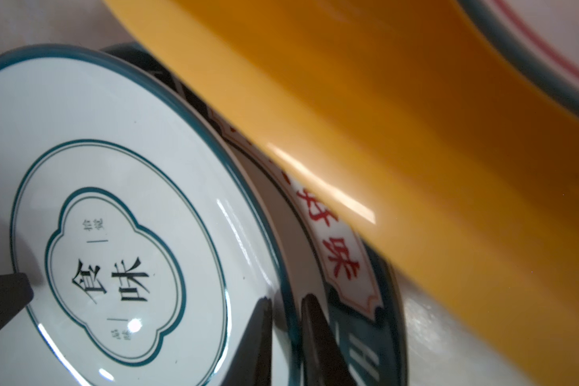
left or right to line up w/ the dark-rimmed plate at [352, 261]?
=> Right, I think.
